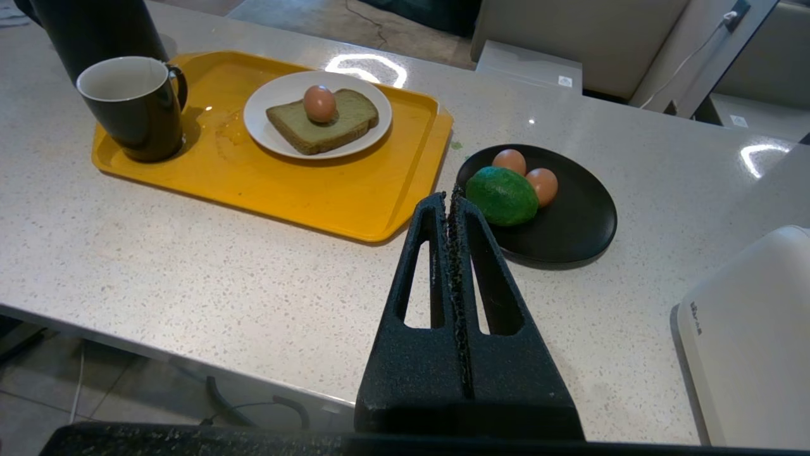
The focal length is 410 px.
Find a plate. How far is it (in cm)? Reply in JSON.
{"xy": [282, 90], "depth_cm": 59.6}
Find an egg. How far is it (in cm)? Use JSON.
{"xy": [319, 99], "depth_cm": 53.0}
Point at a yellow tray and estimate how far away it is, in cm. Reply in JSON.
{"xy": [352, 195], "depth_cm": 50.1}
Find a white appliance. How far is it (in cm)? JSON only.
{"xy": [743, 314], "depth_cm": 33.4}
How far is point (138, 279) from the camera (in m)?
0.403
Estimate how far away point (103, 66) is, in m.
0.457
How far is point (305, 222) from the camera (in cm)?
45.6
